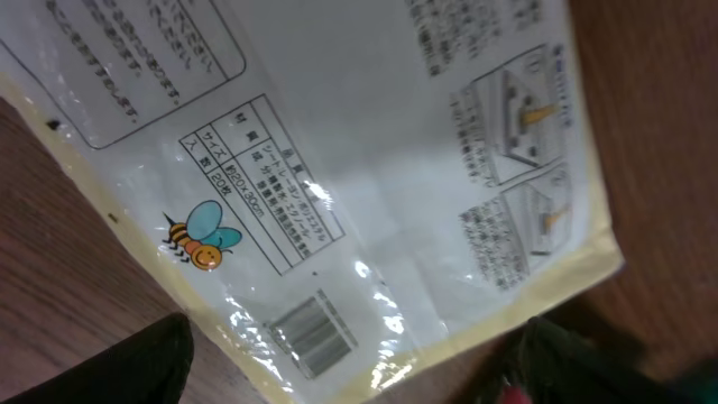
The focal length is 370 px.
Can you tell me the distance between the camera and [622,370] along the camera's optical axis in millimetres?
65

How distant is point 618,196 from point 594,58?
54 mm

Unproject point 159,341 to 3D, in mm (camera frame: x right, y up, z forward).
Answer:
(-44, -31, 80)

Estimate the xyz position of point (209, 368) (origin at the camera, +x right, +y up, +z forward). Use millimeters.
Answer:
(-55, -62, 135)

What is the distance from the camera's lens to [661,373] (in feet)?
0.578

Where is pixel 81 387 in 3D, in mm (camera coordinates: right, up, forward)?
(-45, -31, 59)

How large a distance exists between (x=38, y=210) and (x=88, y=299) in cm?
3.2

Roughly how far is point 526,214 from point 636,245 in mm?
73

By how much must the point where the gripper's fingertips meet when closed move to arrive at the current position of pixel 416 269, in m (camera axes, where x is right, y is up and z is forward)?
(0.019, 0.013, 0.019)

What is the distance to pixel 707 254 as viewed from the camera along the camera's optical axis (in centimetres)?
15.5

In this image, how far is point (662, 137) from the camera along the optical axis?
0.434 ft

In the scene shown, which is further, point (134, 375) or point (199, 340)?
point (199, 340)

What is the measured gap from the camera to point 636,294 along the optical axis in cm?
15.6

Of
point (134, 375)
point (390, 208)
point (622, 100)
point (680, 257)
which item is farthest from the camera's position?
point (680, 257)

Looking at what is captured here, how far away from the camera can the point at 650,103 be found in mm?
127

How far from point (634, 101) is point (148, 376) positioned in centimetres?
16.6

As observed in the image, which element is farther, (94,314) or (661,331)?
(661,331)

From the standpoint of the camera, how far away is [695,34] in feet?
0.398

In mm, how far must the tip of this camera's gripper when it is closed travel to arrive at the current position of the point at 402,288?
26

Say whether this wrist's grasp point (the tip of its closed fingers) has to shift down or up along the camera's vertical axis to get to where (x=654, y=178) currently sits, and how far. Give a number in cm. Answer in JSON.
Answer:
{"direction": "up", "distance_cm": 4.3}

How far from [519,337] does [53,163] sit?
0.178m

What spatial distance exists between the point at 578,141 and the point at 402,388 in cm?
11.6

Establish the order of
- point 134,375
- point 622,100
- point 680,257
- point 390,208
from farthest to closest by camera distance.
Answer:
point 680,257, point 622,100, point 390,208, point 134,375

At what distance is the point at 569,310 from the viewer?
152 mm

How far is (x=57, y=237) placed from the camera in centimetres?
11.1

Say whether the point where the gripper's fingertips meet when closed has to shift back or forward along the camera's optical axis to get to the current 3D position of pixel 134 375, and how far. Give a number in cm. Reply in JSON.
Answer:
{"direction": "back", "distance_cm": 2.3}

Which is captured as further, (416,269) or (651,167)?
(651,167)
